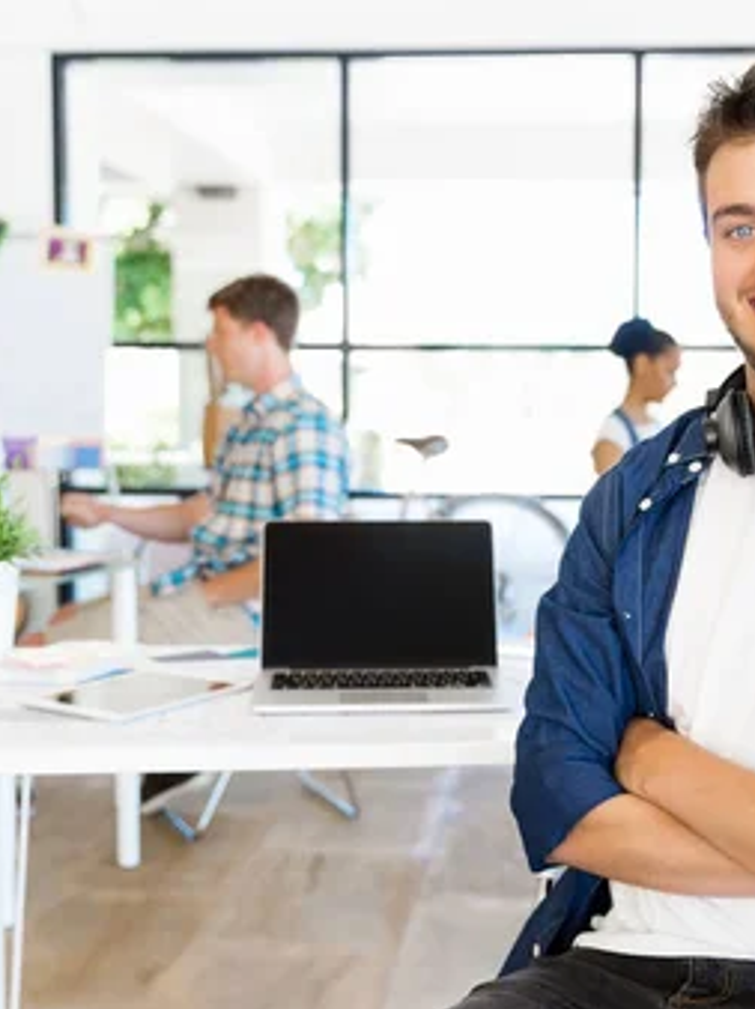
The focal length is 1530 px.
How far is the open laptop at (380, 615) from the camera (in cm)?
214.6
